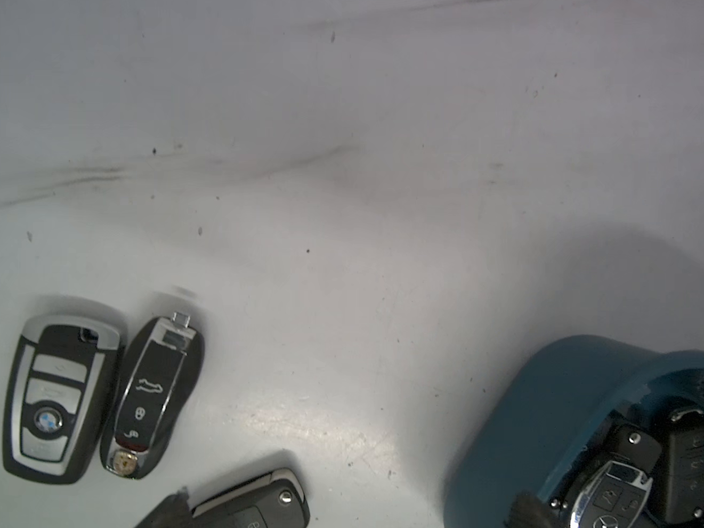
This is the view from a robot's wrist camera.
(1) Which vertical rule-of-thirds line is the silver-trimmed fob near x=58, y=399 farther from: left or right?
A) left
B) right
Solution: B
(2) If a push sent the silver-trimmed fob near x=58, y=399 sliding toward the black flip key near x=249, y=520, which direction would it head from the camera's viewpoint, right or left?
A) left
B) right
Solution: B
(3) A curtain is lowered over the photo from its top edge. Which of the black flip key near x=249, y=520 or the silver-trimmed fob near x=58, y=399 gets covered first?
A) the black flip key
B) the silver-trimmed fob
Solution: B
(4) If the slim fob near x=154, y=399 were pushed directly away from the centre of the photo, which way would it move in the image, right or left?
A) right
B) left
Solution: B
